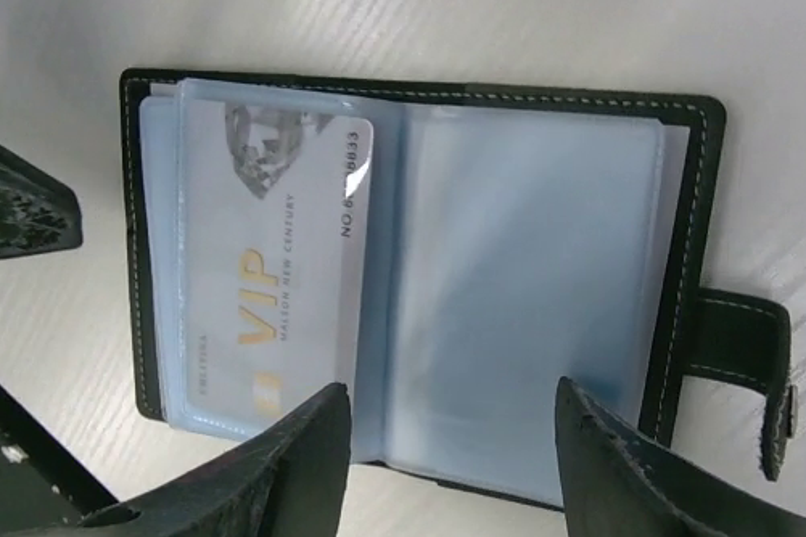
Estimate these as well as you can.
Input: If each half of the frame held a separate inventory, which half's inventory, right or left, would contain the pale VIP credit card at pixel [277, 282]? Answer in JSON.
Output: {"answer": "left"}
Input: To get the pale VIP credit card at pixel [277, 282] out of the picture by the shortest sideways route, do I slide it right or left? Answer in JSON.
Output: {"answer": "left"}
